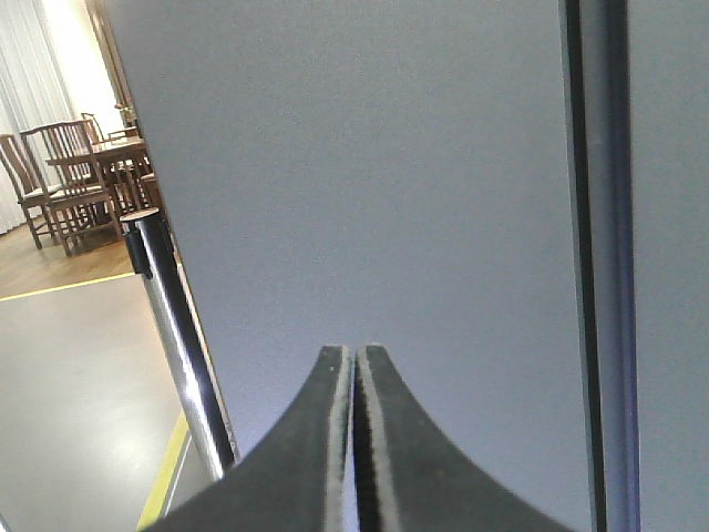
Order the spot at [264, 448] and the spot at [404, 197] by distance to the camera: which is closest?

spot at [264, 448]

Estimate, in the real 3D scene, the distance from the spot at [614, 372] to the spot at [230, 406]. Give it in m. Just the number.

0.382

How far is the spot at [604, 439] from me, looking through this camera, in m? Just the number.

0.550

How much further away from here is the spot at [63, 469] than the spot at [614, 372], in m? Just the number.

1.474

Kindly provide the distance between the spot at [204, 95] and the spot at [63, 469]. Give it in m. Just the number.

2.010

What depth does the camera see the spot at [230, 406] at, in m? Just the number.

0.577

